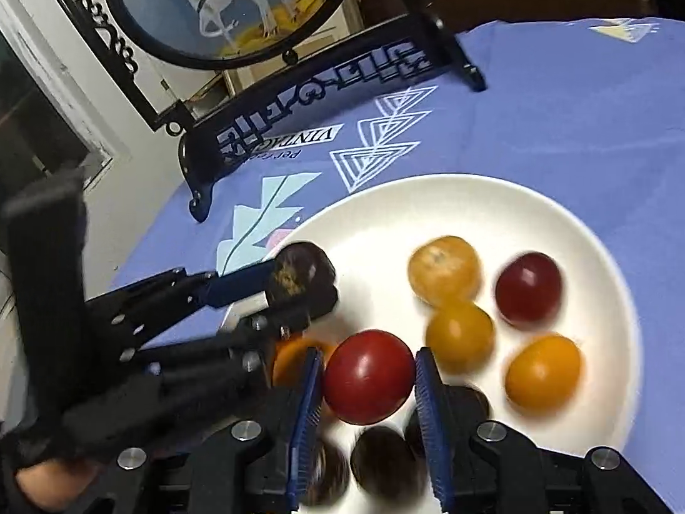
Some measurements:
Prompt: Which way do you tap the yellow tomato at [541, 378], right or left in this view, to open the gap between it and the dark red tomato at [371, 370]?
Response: right

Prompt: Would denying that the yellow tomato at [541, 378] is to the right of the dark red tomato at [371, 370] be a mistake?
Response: yes

